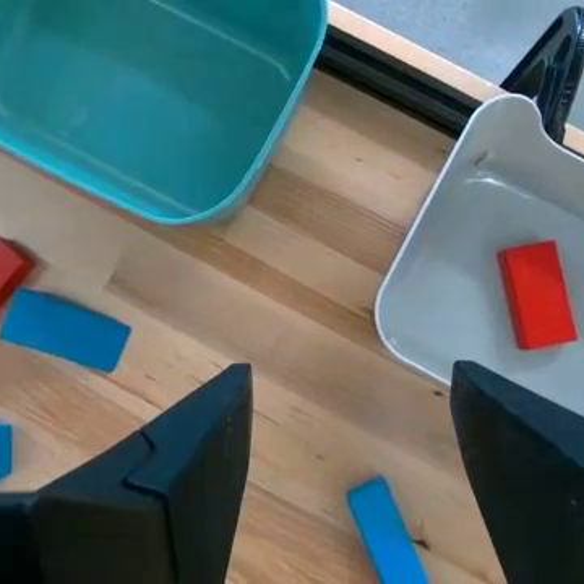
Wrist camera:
### what move in the camera's directions, left/right, up/down and forward/back, gets the blue bar at 65,330 to where the teal bin at 104,98 is? (in mm)
14 mm to the right / 144 mm up / 22 mm forward

### Is the blue bar too big across to fit between gripper fingers set to 21 mm? Write 1 for yes and 0 for no.
1

